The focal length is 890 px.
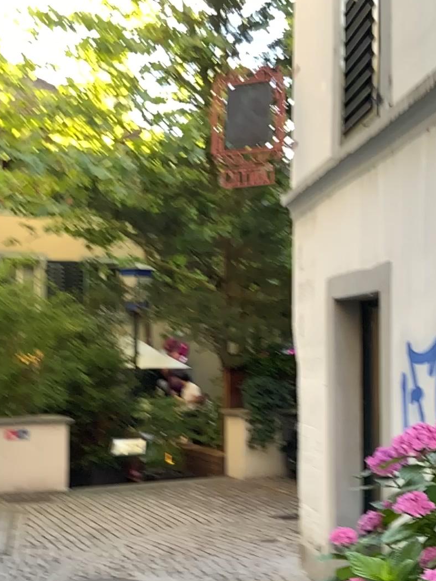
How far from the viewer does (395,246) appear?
471 cm

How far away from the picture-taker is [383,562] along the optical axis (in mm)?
1897

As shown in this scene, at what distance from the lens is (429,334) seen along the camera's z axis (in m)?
4.14

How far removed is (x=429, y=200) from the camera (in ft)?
13.7
